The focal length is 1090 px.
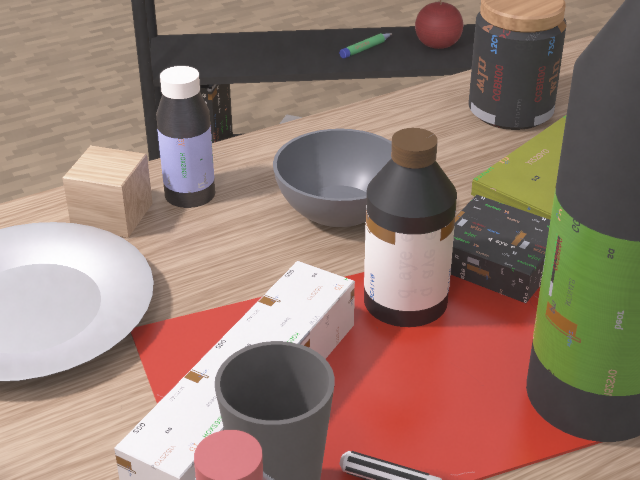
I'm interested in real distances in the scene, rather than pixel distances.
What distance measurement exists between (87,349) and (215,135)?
124.5 cm

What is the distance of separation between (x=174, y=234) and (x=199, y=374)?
216mm

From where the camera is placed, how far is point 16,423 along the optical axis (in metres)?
0.696

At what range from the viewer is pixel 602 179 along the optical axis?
57.6cm

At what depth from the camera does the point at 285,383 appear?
0.625m

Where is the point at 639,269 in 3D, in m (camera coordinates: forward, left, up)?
(0.597, -0.176, -0.016)

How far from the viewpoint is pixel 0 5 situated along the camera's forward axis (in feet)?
10.229

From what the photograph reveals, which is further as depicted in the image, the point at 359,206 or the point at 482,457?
the point at 359,206

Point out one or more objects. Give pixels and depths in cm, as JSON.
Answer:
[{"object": "block", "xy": [108, 190], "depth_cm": 83.4}]

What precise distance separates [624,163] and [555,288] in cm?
10.5

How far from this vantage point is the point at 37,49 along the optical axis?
2.890 metres

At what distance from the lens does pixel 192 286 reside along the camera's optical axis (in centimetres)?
80.9

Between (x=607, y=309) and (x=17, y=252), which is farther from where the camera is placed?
(x=17, y=252)

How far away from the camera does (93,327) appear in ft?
2.482

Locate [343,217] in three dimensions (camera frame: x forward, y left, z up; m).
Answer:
(0.834, -0.018, 0.017)

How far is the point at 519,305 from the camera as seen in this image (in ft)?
2.578

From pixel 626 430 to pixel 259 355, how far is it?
0.782 feet
